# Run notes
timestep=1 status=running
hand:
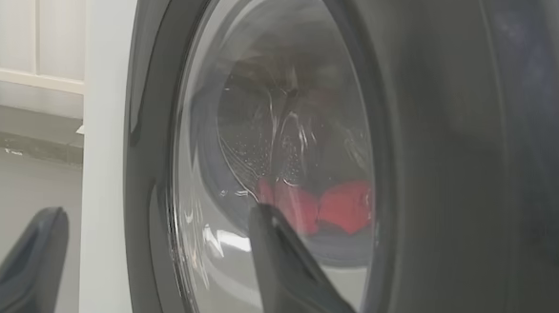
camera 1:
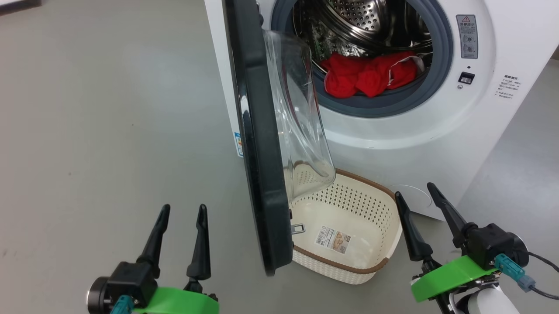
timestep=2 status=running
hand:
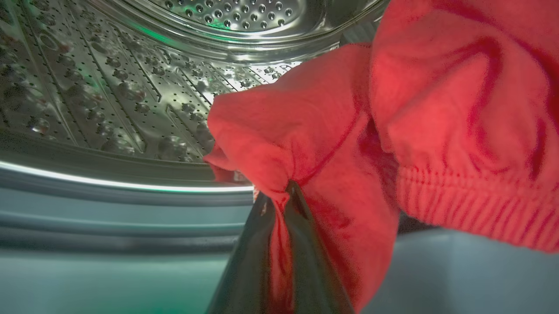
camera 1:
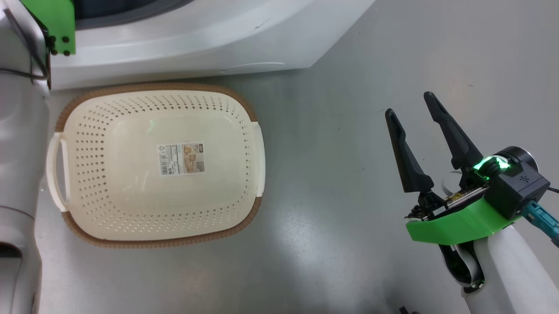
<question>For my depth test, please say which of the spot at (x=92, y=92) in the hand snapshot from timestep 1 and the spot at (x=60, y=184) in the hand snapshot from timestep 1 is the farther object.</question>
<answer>The spot at (x=60, y=184) in the hand snapshot from timestep 1.</answer>
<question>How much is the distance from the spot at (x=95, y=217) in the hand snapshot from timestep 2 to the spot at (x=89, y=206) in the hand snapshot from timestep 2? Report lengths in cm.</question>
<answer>0.8 cm.</answer>
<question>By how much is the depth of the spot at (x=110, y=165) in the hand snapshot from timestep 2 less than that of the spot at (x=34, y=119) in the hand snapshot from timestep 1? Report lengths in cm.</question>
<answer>120.2 cm.</answer>
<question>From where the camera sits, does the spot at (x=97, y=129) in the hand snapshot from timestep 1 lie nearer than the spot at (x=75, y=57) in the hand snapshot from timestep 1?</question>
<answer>Yes.</answer>
